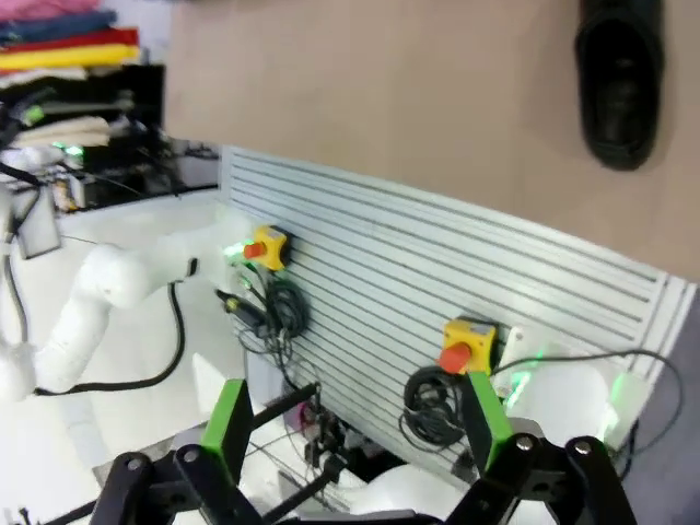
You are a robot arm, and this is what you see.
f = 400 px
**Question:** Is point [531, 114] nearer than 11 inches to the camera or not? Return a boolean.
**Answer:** false

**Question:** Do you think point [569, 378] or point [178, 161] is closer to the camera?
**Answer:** point [569, 378]

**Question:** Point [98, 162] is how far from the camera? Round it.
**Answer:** about 103 inches

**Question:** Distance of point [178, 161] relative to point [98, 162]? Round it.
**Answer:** about 27 inches

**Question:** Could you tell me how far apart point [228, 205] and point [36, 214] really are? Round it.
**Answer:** about 21 inches

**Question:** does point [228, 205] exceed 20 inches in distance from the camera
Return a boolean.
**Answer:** true

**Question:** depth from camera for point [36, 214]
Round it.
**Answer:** about 32 inches

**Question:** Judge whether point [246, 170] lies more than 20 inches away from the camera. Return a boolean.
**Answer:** true

